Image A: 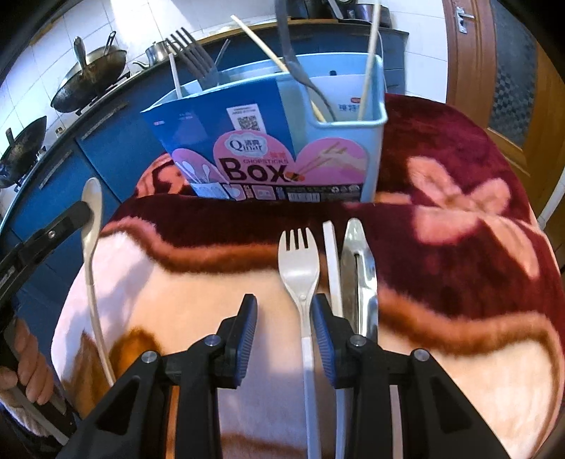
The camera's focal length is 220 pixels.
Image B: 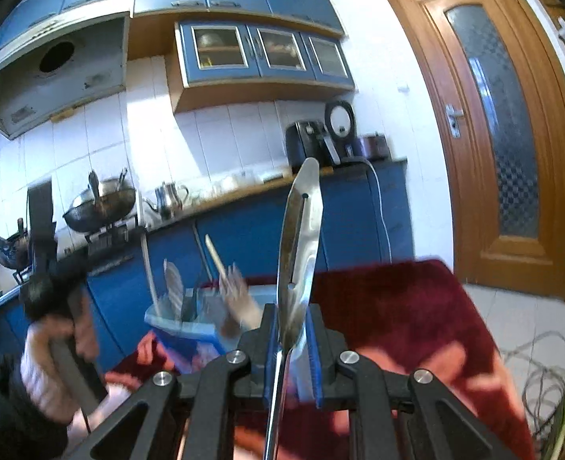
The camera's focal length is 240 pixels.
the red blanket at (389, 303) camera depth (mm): 334
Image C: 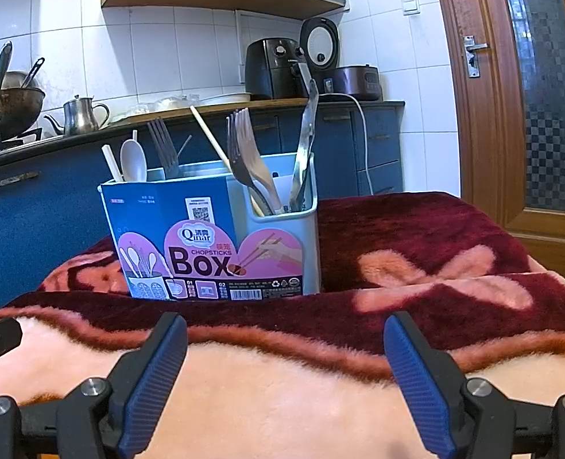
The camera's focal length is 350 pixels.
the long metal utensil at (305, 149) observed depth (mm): 292
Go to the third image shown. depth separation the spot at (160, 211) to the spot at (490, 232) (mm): 77
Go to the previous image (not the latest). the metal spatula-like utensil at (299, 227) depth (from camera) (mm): 134
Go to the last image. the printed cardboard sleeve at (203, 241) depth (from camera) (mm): 271
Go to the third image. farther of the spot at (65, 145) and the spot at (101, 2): spot at (101, 2)
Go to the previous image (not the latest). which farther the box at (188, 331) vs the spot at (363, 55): spot at (363, 55)
